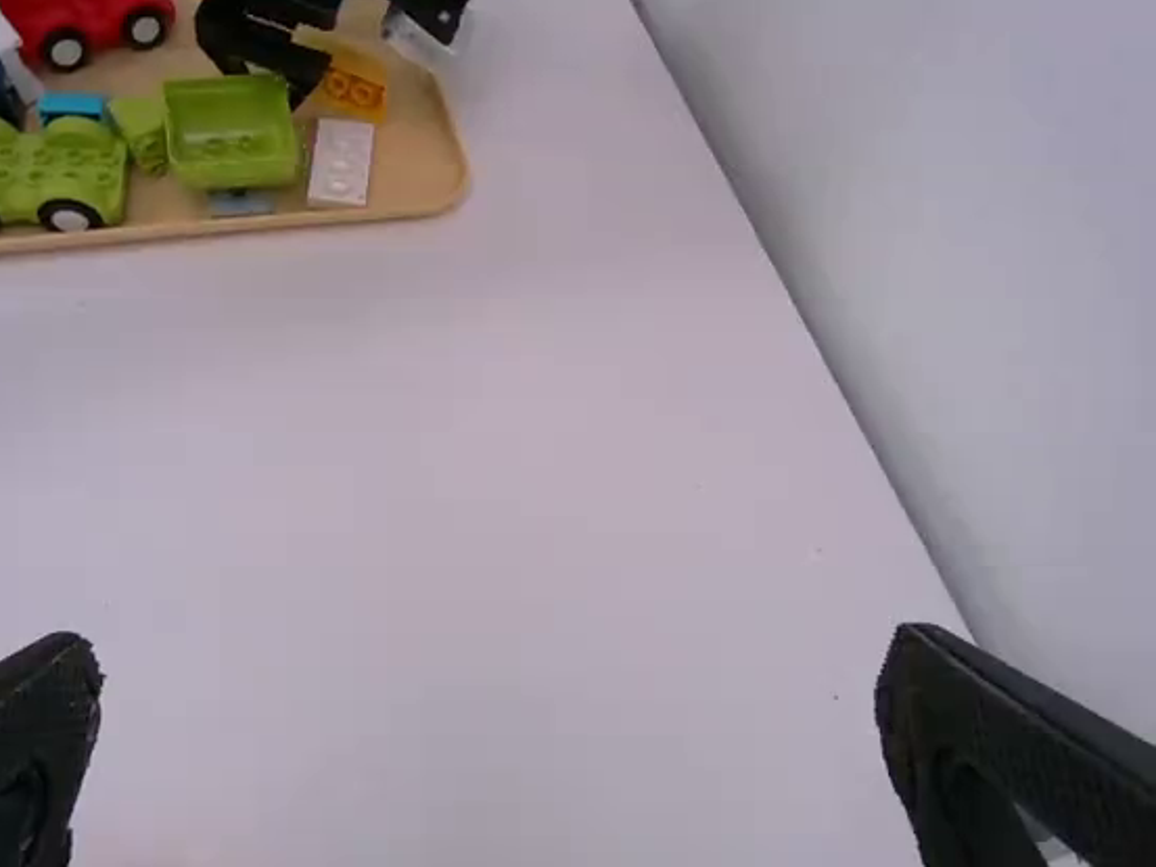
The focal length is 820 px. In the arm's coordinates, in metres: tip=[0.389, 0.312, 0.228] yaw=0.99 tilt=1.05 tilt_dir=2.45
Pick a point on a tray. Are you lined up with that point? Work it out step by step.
Tray: at (435, 174)
Spot straight below the gripper: (363, 842)
Offset right in the image ≈ 0.013 m
Offset up in the image ≈ 0.350 m
Image right, in the arm's axes = (cos(yaw), sin(yaw)) = (cos(0.99), sin(0.99)) = (0.549, 0.836)
Image up, in the arm's axes = (-sin(yaw), cos(yaw)) = (-0.836, 0.549)
Move = offset right × image right + offset up × image up = 0.013 × (0.549, 0.836) + 0.350 × (-0.836, 0.549) = (-0.285, 0.203) m
New position = tip + move = (0.389, 0.312) + (-0.285, 0.203) = (0.104, 0.515) m
Length of the move = √((-0.285)² + 0.203²) = 0.350 m
Lined up (within 0.02 m)? 0.350 ≥ 0.02, so no
